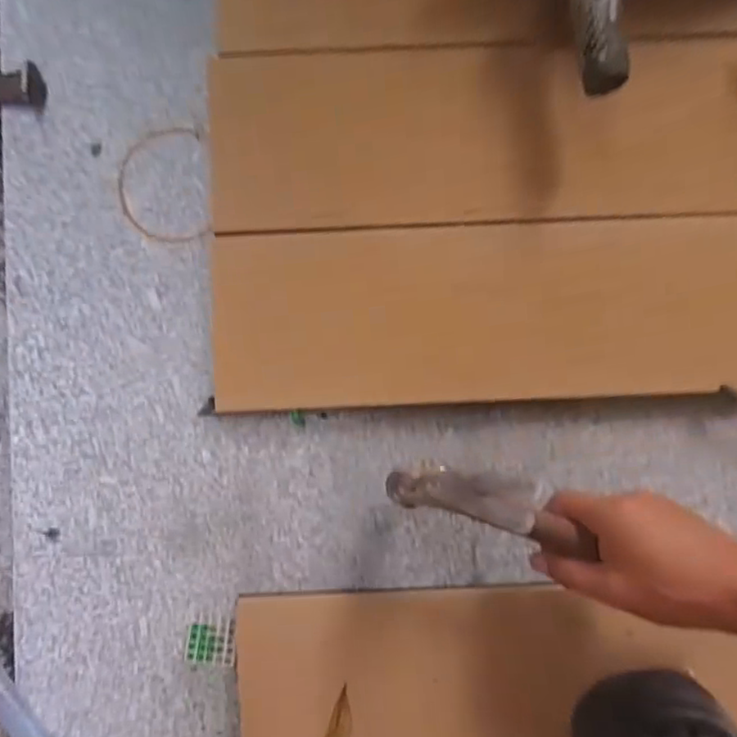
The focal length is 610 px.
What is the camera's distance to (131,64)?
55.4cm

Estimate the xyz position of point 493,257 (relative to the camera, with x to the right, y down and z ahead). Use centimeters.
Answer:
(10.1, -9.1, 55.5)

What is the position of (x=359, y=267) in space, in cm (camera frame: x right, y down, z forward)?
(-1.2, -8.7, 56.1)

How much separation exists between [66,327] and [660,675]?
557 mm

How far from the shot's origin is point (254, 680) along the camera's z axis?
18.09 inches

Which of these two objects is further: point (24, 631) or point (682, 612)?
point (24, 631)

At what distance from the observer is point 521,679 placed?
0.507 metres

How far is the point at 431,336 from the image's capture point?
1.830ft

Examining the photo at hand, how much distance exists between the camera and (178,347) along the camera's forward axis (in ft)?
1.724

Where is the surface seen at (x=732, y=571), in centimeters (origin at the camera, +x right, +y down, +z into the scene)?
(20.8, 12.0, 37.8)

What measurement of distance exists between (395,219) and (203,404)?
9.11 inches

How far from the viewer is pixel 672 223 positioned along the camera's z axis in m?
0.572

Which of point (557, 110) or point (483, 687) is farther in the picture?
point (557, 110)

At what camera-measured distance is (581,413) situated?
0.558 m

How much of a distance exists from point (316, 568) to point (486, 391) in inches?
8.32

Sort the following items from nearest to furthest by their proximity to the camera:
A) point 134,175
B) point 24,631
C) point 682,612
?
1. point 682,612
2. point 24,631
3. point 134,175

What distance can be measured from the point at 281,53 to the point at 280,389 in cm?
27.1

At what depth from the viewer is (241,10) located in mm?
520

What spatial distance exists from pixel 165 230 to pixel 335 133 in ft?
0.547

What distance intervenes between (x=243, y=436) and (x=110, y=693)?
0.247 m

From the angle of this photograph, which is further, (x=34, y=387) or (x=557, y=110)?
(x=557, y=110)

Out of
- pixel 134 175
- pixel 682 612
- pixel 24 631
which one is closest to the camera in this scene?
pixel 682 612

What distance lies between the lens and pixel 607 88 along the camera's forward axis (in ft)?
1.676
